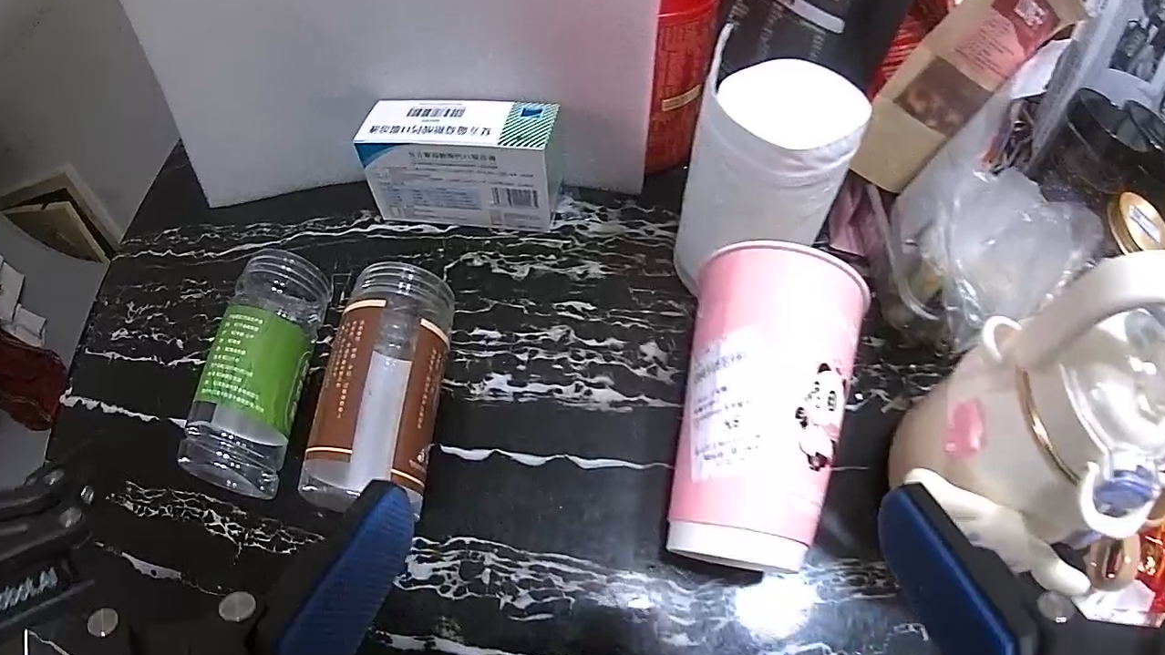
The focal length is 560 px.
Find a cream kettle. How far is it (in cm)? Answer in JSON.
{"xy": [1061, 415], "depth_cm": 15.5}
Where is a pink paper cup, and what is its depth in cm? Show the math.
Pixel: (778, 325)
Edges: (687, 390), (841, 419)
Apparent span = √((841 - 687)² + (419 - 390)²) = 157 px
Actual span ≈ 7.0 cm
Depth = focal length × actual span / apparent span = 560 × 7.0 / 157 = 25.0 cm
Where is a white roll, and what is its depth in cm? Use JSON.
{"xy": [778, 136], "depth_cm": 22.3}
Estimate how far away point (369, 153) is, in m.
0.300
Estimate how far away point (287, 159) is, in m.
0.339
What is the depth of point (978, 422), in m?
0.193
